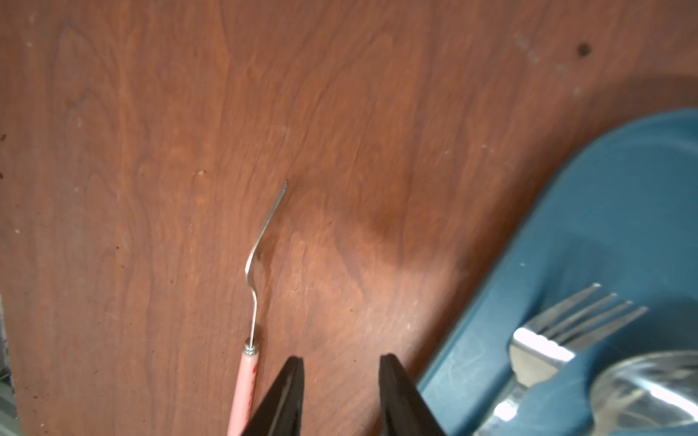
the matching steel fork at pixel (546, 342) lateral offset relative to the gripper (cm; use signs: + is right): +9.1
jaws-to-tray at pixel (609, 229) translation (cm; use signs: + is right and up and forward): (+10.6, +4.1, +2.3)
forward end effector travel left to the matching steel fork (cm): 1.3
